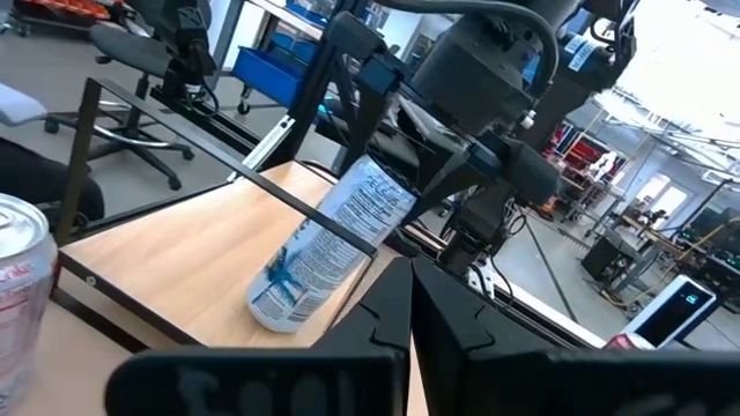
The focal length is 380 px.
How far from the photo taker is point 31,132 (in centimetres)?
175.5

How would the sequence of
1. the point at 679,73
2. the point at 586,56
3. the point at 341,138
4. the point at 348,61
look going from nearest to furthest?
the point at 586,56
the point at 348,61
the point at 341,138
the point at 679,73

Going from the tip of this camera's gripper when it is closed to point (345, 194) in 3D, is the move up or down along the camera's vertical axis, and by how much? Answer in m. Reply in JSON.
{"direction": "up", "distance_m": 0.029}

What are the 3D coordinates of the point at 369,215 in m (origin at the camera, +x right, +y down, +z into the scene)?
(-0.004, 0.003, 0.248)

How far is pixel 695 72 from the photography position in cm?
350.3

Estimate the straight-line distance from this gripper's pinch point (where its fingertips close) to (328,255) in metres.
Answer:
0.151

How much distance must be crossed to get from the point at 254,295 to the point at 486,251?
0.473 metres

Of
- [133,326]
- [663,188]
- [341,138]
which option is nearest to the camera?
[133,326]

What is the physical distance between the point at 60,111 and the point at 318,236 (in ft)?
7.809

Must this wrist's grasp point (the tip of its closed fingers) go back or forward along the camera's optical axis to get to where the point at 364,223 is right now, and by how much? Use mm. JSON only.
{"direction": "forward", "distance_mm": 140}

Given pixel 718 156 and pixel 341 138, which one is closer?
pixel 341 138

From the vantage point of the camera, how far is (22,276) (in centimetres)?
18.7

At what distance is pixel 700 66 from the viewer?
343.2cm

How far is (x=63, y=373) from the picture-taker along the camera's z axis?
9.72 inches

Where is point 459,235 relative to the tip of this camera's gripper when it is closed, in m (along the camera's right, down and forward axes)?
(0.135, 0.023, 0.538)

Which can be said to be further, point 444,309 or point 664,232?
point 664,232

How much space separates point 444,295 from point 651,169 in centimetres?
515.3

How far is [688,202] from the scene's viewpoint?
13.174 feet

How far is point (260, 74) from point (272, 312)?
2761mm

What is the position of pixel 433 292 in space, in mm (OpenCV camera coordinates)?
(13, 18, 81)

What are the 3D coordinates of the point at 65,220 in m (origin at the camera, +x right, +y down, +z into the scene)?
(-0.209, 0.006, 0.252)

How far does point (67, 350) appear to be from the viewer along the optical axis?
0.855 ft

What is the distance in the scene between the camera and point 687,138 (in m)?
3.979

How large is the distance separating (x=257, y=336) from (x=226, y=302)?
4.1cm

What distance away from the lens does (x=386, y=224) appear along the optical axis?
25.6 cm

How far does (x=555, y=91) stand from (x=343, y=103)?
1.026 ft

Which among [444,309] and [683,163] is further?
[683,163]
